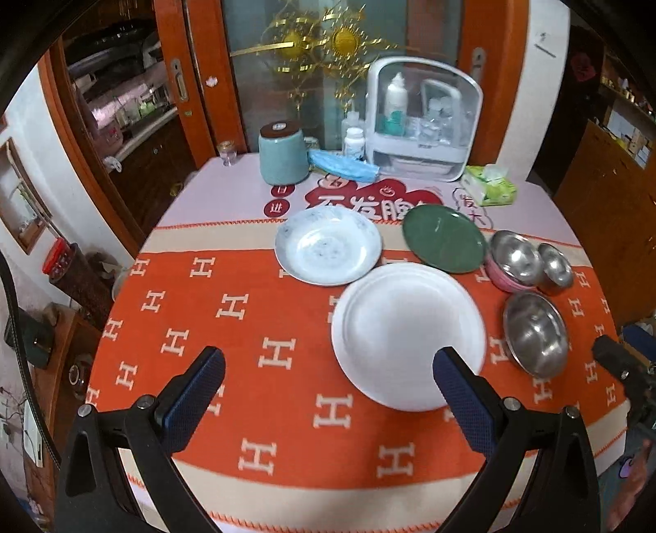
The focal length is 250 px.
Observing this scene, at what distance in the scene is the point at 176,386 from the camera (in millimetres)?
75

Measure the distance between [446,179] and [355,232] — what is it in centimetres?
33.0

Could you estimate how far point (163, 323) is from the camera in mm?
362

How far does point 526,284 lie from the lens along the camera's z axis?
313 millimetres

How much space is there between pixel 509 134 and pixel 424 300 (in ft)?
2.06

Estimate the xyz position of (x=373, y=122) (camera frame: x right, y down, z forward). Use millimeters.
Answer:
(102, -338, 468)

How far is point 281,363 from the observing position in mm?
328

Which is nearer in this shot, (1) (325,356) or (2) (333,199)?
(1) (325,356)

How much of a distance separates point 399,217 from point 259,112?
511 mm

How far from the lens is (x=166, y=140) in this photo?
1.22 metres

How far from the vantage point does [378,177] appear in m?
0.57

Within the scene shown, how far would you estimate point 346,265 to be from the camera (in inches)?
16.22

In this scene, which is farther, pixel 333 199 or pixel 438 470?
pixel 333 199

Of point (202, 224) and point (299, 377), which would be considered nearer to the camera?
point (299, 377)

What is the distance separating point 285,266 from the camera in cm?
39.1

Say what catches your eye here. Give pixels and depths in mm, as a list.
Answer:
- big white round plate (402, 328): 349 mm

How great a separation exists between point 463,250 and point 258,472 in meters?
0.49

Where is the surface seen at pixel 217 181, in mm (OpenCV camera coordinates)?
(-292, -262, 602)
